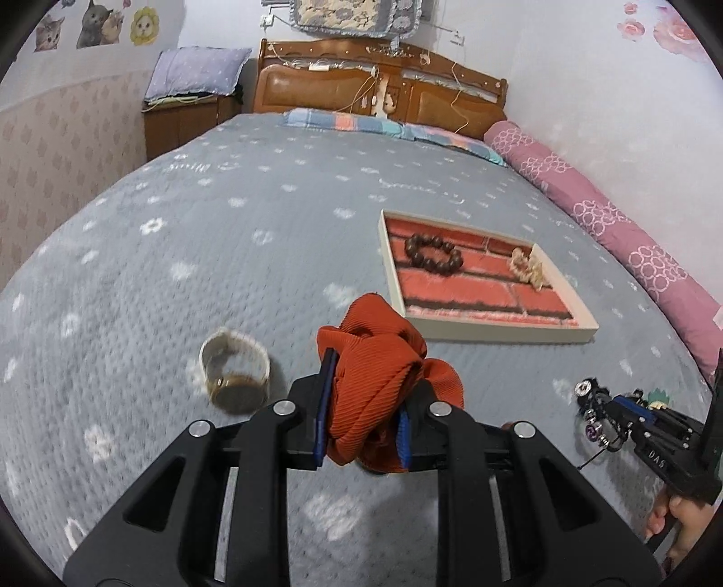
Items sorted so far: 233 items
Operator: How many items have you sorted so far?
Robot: I have sorted 233 items so far.
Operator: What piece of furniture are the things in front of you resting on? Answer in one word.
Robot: Bed
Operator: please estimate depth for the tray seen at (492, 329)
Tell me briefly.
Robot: The depth is 0.281 meters.
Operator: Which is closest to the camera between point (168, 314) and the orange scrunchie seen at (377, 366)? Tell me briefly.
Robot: The orange scrunchie seen at (377, 366) is the nearer one.
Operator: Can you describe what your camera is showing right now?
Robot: My gripper is holding a ribbed orange-red piece of fabric over a bed with a grey patterned cover, where a shallow red-bottomed tray and some small accessories are lying.
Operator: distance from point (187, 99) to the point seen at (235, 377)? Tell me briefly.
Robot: Estimated: 1.799 meters.
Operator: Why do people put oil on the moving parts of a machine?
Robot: Oil reduces friction between the parts, so they move smoothly and wear out more slowly.
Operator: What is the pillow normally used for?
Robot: Resting your head on
